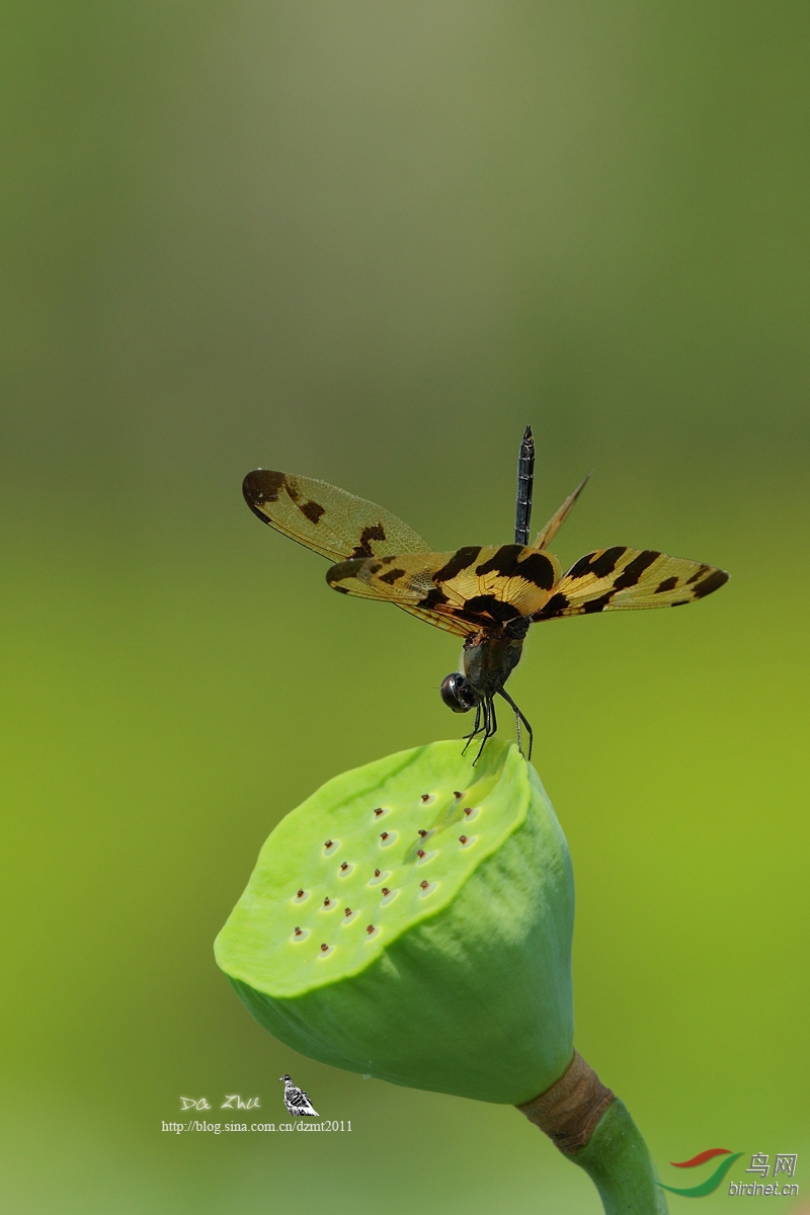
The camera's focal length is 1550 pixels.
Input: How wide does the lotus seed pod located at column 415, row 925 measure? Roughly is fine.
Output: 0.05 meters
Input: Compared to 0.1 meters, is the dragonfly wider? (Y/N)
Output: N
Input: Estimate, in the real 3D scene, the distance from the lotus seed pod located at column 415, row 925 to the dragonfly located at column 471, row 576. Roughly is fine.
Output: 0.06 meters
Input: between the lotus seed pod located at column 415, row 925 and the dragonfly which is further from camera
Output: the dragonfly
